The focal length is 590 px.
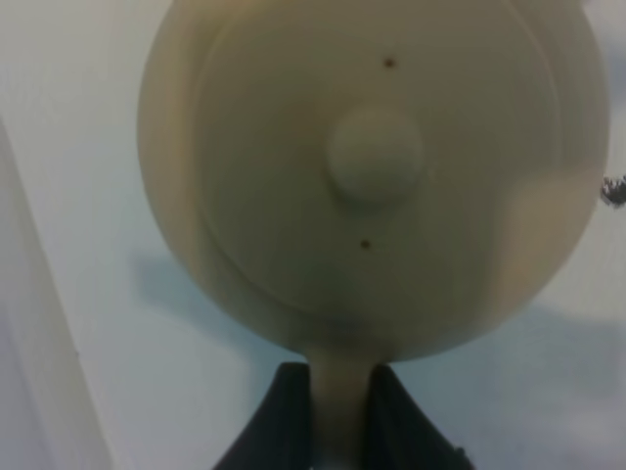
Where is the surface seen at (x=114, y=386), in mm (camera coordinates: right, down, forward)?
(-100, 72, 295)

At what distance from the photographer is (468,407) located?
207 millimetres

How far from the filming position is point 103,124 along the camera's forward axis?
0.26 metres

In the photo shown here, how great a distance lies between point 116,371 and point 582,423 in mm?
208

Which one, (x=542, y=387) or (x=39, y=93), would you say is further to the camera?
(x=39, y=93)

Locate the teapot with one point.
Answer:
(374, 156)

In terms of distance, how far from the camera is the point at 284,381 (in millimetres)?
111

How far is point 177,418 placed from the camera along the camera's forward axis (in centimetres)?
27.9

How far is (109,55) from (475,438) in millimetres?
206

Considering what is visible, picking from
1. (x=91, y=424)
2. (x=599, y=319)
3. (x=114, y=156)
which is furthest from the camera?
(x=91, y=424)

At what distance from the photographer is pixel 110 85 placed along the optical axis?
0.25m

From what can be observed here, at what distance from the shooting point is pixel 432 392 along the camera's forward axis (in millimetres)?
212

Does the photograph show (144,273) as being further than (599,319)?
Yes

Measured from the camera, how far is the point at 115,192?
0.26 m

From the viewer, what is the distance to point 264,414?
9.9 centimetres

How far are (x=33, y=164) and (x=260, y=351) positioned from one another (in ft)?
0.47

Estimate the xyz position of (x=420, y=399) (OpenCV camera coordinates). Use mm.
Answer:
(37, 58, 215)

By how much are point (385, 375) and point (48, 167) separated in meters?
0.22
